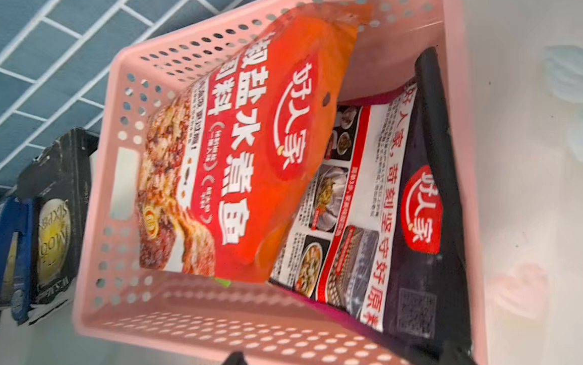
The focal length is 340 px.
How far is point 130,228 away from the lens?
14.53 inches

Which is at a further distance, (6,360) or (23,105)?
(6,360)

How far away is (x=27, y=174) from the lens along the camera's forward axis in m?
0.584

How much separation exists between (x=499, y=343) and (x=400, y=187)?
125 millimetres

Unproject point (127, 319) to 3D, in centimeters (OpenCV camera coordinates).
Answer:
(-14.7, 11.6, 34.0)

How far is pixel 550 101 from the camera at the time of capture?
218mm

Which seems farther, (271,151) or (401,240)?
(271,151)

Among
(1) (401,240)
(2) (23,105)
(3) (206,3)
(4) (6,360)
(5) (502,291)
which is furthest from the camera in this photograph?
(4) (6,360)

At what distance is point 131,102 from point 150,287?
18.0cm

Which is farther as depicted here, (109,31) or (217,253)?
(109,31)

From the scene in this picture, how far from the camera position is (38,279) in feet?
1.687

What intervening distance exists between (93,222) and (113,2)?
0.697 ft

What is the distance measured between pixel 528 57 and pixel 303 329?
25.9cm

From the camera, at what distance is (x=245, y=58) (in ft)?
0.890

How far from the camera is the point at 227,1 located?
405mm

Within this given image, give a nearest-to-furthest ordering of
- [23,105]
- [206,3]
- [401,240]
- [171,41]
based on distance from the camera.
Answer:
1. [401,240]
2. [171,41]
3. [206,3]
4. [23,105]

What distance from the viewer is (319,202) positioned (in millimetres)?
251

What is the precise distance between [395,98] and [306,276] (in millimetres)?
131

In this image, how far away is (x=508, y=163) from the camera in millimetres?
228

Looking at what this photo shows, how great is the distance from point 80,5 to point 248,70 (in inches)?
9.10

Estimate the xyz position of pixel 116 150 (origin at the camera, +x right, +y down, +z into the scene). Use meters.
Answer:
(-0.172, -0.031, 0.367)

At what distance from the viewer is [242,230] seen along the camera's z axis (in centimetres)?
23.4

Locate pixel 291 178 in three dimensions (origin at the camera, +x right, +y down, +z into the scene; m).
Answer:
(0.002, -0.002, 0.212)
